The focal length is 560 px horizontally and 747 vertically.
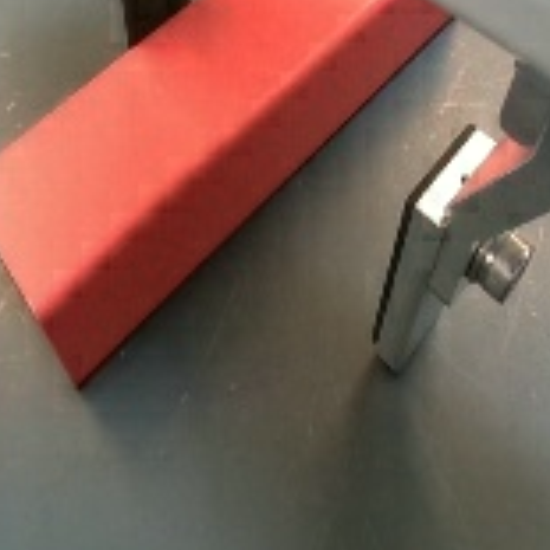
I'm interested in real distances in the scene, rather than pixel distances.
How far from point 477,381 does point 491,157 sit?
4.3 cm

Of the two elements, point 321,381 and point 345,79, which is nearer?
point 321,381

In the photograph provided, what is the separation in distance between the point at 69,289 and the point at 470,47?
0.136 metres

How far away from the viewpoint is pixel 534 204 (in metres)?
0.095

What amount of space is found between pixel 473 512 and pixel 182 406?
66 millimetres

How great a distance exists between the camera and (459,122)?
0.166 metres

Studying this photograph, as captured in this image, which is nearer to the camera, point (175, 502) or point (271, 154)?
point (175, 502)

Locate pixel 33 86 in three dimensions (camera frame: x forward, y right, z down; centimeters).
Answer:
(18.1, -8.1, -4.7)

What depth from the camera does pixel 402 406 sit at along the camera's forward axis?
127 millimetres

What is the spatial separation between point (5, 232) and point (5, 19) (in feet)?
0.346

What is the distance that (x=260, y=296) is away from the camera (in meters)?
0.142

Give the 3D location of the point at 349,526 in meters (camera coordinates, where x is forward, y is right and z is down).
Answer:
(0.116, 0.016, 0.040)

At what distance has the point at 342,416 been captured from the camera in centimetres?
12.7

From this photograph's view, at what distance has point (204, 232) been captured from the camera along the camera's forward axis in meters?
0.141

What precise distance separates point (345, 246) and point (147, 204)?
0.175 feet

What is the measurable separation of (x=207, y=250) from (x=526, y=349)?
0.080 meters

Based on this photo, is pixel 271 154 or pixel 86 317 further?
pixel 271 154

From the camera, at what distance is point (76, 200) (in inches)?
4.90

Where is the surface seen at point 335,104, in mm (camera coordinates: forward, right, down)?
(158, 17, -36)

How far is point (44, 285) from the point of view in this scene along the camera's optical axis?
115 mm

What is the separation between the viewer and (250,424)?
12.6 cm
